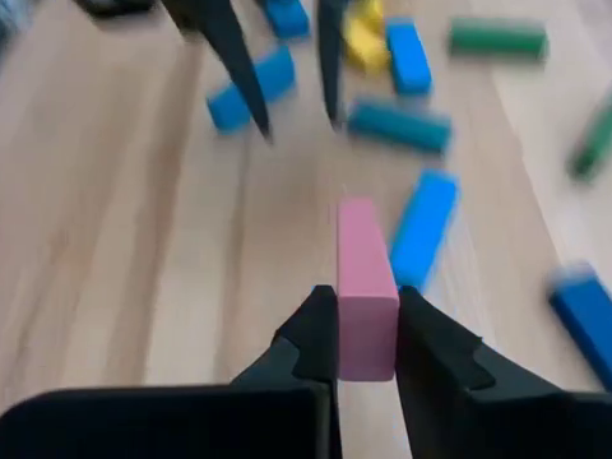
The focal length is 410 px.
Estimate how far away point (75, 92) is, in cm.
34.0
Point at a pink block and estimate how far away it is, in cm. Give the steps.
Location: (366, 287)
Edge pixels: (338, 290), (397, 290)
Span in the image = 397 − 338 = 59 px
Real span ≈ 1.4 cm
Distance = focal length × real span / span in the image = 410 × 1.4 / 59 = 9.7 cm
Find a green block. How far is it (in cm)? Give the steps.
Location: (480, 36)
Edge pixels: (450, 34), (547, 41)
Span in the image = √((547 − 450)² + (41 − 34)²) = 97 px
Real span ≈ 7.4 cm
Distance = focal length × real span / span in the image = 410 × 7.4 / 97 = 31.3 cm
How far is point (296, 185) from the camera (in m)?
0.278
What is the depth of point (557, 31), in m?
0.348
